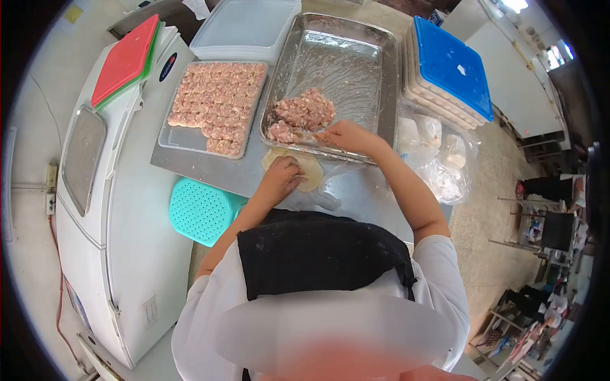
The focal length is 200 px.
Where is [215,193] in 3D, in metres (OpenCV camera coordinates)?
(-0.361, 0.002, 0.747)

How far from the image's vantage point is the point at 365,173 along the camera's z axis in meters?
0.51

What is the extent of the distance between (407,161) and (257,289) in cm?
41.4

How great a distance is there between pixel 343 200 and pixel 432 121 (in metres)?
0.34

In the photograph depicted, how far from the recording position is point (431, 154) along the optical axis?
388mm

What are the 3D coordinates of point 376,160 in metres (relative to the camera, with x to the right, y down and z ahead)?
(0.142, -0.063, 0.360)

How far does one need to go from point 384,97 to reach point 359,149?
0.24 meters

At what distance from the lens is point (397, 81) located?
42.6cm

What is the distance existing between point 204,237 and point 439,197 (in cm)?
87.1

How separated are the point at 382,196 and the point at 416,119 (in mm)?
244

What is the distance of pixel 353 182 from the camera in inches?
19.96

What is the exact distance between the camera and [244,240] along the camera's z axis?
0.27m

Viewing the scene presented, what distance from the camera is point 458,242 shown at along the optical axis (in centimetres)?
128.8

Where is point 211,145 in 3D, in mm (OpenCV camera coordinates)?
(-242, -126, 468)

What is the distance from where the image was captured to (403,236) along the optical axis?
51.5 centimetres

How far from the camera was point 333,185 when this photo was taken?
0.51 metres

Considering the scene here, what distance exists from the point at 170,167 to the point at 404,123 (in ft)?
2.23

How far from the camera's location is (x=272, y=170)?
42.9 centimetres
